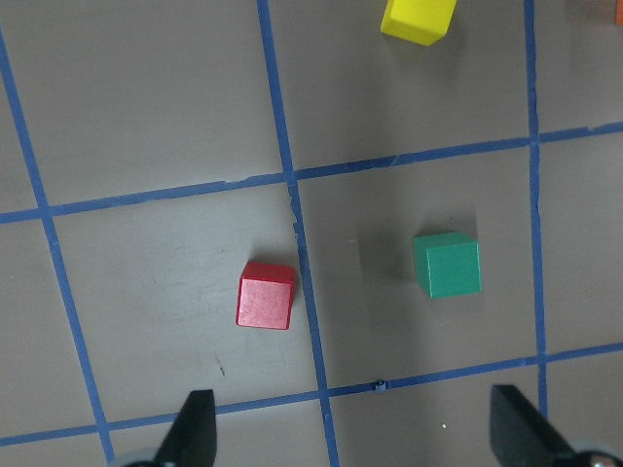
Judging by the image, how wide do you think the red block located at [267, 284] is?
A. 4.9 centimeters
B. 2.3 centimeters
Answer: A.
Ignore everything else; how wide is the green cube located at [446, 257]?
A. 5.9 centimeters
B. 3.0 centimeters
Answer: A.
Tell me the distance from the viewpoint to the yellow cube located at [421, 21].
A. 17.6 centimeters
B. 12.2 centimeters
C. 36.6 centimeters
D. 25.4 centimeters
Answer: C.
